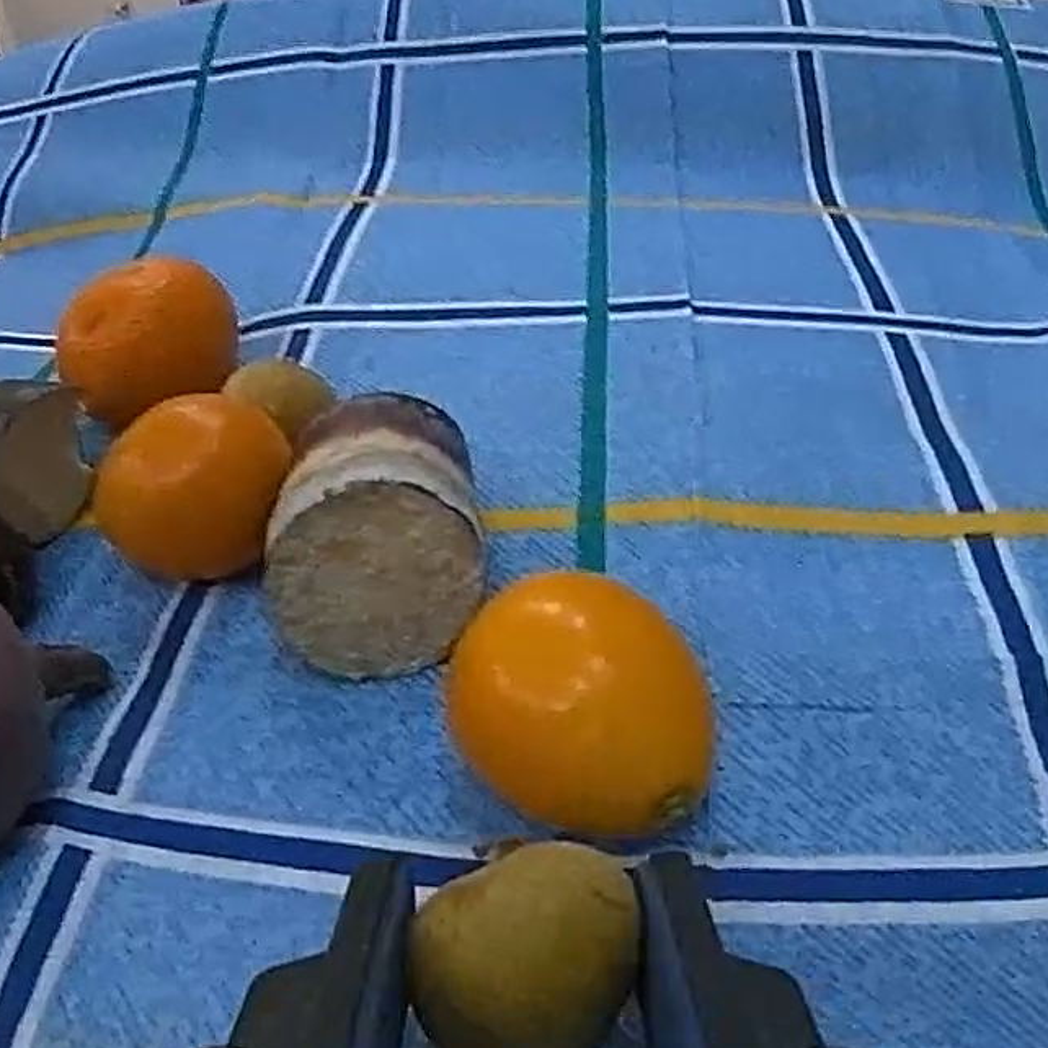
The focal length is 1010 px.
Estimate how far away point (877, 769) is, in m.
0.148
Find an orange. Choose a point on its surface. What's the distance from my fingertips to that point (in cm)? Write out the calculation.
Where the fingertips would meet: at (522, 902), depth ≈ 12.9 cm
Orange: at (580, 699), depth ≈ 13.2 cm
Forward = object depth − fingertip depth = 13.2 − 12.9 = 0.3 cm
Right of the fingertips ≈ 0.8 cm
Down from the fingertips ≈ -2.7 cm
Total distance = √(forward² + right² + down²) = √(0.3² + 0.8² + (-2.7)²) = 2.8 cm
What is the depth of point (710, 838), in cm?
14.3
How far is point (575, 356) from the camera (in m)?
0.234
